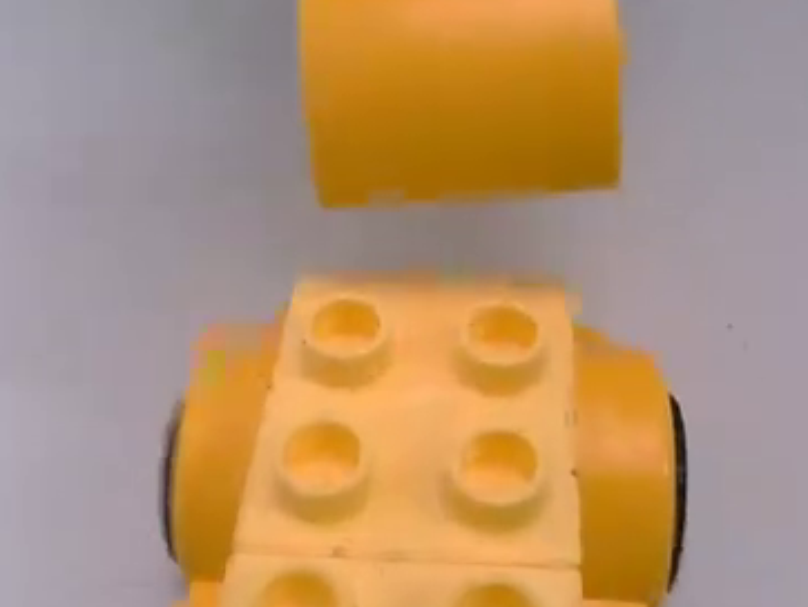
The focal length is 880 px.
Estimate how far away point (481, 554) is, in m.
0.079
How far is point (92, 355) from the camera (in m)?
0.145
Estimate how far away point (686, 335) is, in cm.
14.9
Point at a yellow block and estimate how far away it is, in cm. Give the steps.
Location: (463, 41)
Endpoints: (300, 45), (621, 45)
Size in the image = 621 - 300 = 321 px
Real size ≈ 3.4 cm
Distance = focal length × real size / size in the image = 880 × 3.4 / 321 = 9.3 cm
